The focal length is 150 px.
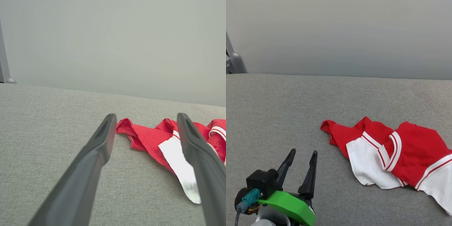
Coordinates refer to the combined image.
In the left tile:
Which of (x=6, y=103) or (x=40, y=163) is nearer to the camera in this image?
(x=40, y=163)

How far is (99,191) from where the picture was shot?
220 millimetres

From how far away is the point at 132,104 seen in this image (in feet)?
1.407

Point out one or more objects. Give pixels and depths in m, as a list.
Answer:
- wall (144, 47): 0.595 m

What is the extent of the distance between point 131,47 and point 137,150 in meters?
0.460

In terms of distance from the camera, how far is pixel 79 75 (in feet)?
2.248

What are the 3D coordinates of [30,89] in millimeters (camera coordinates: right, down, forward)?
(-211, -61, 437)

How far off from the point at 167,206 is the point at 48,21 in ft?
2.167

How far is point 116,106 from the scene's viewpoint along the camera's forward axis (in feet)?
1.337

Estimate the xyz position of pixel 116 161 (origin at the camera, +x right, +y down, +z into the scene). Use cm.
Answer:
(0.6, 8.1, 25.9)

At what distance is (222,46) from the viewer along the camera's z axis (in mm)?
562

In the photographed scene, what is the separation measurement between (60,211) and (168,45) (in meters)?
0.654

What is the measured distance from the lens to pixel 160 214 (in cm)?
20.0

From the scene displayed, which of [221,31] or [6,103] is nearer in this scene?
[6,103]

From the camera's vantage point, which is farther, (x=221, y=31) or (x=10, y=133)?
(x=221, y=31)

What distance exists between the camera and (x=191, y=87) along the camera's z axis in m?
0.681

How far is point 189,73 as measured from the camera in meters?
0.641

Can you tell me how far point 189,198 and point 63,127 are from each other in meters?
0.249
